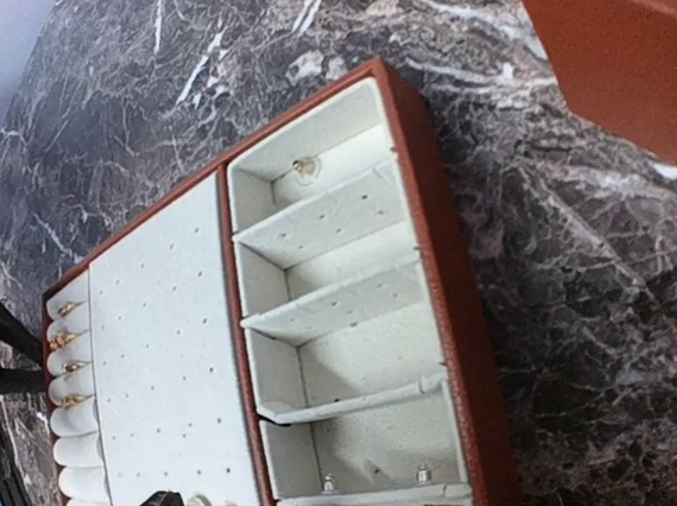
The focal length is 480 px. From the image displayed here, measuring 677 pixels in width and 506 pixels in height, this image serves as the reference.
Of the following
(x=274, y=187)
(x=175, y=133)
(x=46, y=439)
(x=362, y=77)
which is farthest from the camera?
(x=46, y=439)

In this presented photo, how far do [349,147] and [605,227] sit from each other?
7.1cm

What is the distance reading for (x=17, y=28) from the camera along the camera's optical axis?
45.7cm

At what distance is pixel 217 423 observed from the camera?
4.88 inches

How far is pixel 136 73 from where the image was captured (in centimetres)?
24.6

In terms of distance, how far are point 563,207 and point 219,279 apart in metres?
0.092

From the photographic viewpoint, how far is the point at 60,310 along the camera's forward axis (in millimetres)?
203

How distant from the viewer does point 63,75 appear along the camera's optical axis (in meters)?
0.341

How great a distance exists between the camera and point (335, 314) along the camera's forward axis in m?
0.118

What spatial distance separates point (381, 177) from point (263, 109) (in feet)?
0.263

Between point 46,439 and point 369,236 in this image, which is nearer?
point 369,236

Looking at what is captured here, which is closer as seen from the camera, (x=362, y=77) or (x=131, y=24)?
(x=362, y=77)

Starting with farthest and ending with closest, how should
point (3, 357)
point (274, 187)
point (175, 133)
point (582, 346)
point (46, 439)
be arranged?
point (3, 357) → point (46, 439) → point (175, 133) → point (274, 187) → point (582, 346)

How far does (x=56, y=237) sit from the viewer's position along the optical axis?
27.6 centimetres

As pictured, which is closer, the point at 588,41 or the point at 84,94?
the point at 588,41

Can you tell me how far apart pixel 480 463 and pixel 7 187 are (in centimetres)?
48.0

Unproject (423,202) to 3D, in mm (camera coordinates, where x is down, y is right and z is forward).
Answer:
(-11, 18, 102)

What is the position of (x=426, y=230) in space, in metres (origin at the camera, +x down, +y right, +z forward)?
(-0.005, 0.018, 0.099)

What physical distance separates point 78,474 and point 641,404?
0.210 m

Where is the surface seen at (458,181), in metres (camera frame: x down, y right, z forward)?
(-0.019, 0.031, 0.121)

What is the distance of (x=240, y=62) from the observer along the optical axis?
7.32 inches

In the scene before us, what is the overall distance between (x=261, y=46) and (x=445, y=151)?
9.9 centimetres

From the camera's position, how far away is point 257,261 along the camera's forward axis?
133 millimetres
